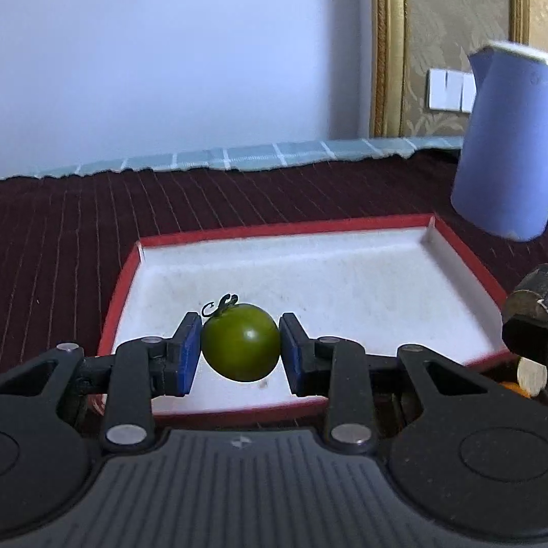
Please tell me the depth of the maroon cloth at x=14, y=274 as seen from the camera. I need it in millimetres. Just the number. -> 377
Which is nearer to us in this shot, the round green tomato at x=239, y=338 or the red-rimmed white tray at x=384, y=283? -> round green tomato
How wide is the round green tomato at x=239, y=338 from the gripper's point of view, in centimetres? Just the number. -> 2.8
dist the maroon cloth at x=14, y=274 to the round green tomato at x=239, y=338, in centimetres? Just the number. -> 35.4
